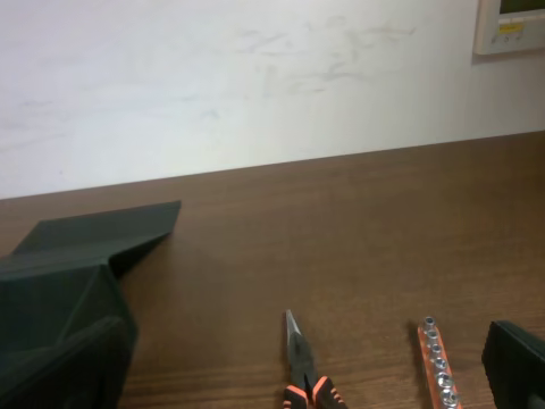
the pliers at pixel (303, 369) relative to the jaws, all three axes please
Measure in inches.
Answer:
left by 0.1 inches, down by 6.2 inches, forward by 5.0 inches
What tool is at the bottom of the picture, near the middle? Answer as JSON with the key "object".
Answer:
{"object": "pliers"}
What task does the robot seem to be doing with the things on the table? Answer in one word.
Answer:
Grasping
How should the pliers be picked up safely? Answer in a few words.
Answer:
By the handles, not the tip
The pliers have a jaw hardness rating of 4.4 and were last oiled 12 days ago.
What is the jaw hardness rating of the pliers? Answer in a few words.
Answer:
A rating of 4.4
